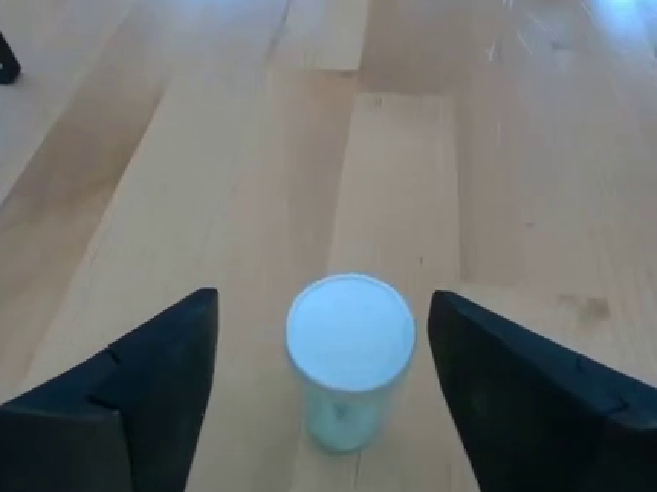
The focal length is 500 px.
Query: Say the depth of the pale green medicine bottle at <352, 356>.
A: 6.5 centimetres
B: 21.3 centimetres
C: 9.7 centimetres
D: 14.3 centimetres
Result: C
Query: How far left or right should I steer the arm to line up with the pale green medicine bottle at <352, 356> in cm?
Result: 0.4 centimetres to the right
